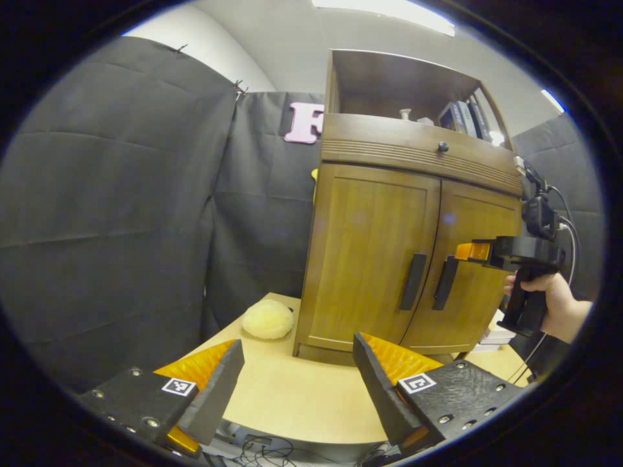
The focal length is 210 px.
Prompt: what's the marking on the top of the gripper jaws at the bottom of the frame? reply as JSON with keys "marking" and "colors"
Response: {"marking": "square fiducial-style tag", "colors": ["black", "white"]}

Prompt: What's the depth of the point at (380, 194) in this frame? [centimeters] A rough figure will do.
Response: 46 centimetres

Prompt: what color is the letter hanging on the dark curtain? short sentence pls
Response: The letter is pink.

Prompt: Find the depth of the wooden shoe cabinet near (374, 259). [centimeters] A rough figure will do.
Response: 48 centimetres

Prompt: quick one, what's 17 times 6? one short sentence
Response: 17 times 6 is 102.

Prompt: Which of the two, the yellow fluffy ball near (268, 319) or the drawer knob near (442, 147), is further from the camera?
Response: the yellow fluffy ball

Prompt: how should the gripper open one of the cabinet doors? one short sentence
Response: Grip the door's vertical handle firmly and pull slowly, letting the gripper follow the door's arc as it swings.

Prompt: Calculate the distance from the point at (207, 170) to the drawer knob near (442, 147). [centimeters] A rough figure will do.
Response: 98 centimetres

